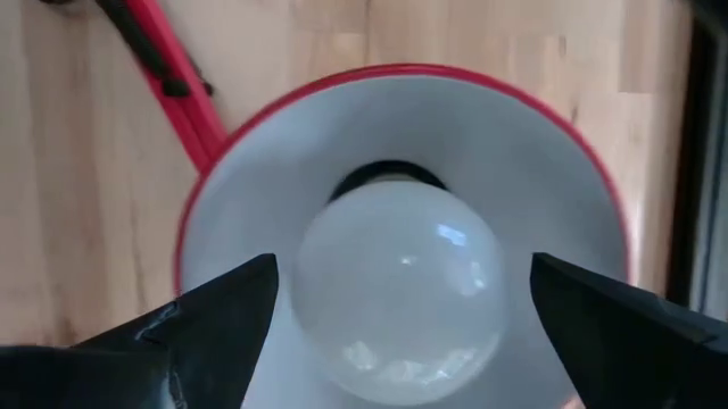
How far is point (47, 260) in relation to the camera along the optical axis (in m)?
0.199

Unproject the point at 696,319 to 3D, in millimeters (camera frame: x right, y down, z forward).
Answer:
(58, 20, 65)

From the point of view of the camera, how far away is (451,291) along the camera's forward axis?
0.296 feet

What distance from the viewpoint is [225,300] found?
0.250 ft

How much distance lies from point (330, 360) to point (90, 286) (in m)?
0.187

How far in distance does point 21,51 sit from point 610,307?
27.1 cm

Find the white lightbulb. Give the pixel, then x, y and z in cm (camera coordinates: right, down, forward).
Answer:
(397, 283), at (0.7, 1.9, 9.0)

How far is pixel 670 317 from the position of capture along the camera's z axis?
2.58 inches

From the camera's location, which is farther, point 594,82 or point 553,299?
point 594,82

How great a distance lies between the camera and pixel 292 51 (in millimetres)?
208

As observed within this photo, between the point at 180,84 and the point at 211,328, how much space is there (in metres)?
0.149

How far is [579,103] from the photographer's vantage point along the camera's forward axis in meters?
0.245

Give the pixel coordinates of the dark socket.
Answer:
[385,170]

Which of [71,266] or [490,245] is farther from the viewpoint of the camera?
[71,266]

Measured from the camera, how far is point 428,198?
9.5cm

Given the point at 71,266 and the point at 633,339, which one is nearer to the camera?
the point at 633,339

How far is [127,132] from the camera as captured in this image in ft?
0.651

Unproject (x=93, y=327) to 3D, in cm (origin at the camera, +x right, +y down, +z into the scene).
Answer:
(-15.8, 7.0, 20.7)

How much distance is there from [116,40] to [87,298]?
5.62 inches
